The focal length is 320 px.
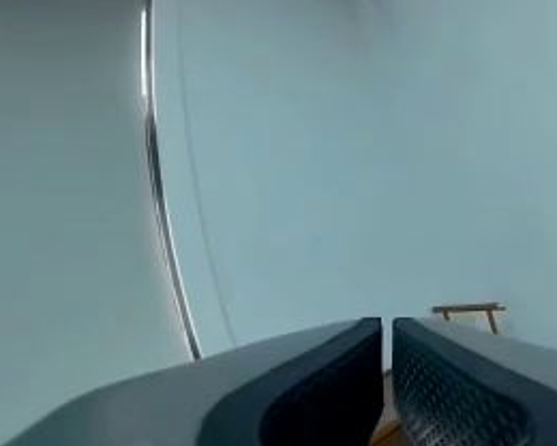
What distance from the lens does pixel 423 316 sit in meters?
1.27

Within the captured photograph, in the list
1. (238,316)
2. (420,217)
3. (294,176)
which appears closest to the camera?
(238,316)

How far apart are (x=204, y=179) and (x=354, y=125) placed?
67.1 centimetres

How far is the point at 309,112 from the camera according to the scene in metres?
1.27

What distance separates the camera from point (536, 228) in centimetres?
89.0

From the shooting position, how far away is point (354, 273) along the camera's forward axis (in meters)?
1.21

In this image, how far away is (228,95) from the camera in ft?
3.86

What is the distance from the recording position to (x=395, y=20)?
127.2 cm

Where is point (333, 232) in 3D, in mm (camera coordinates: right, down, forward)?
(200, 39, 1214)

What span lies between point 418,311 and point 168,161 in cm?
111.2

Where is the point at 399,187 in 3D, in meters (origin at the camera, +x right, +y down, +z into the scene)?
(0.525, -0.148, 1.347)

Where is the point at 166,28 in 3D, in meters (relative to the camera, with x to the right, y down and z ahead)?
(-0.471, -0.712, 1.132)

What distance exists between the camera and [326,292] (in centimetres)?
116.6

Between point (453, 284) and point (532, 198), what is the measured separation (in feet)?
1.87

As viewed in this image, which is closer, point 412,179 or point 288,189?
point 288,189

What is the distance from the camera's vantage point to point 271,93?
4.046 ft

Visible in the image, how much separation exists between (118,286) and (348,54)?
1348 millimetres

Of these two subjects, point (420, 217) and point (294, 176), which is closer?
point (294, 176)

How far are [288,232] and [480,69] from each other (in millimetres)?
944

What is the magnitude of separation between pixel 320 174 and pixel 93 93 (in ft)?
3.00

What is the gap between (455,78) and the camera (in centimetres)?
105.9

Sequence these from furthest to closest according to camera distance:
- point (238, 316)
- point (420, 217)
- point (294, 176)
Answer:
1. point (420, 217)
2. point (294, 176)
3. point (238, 316)
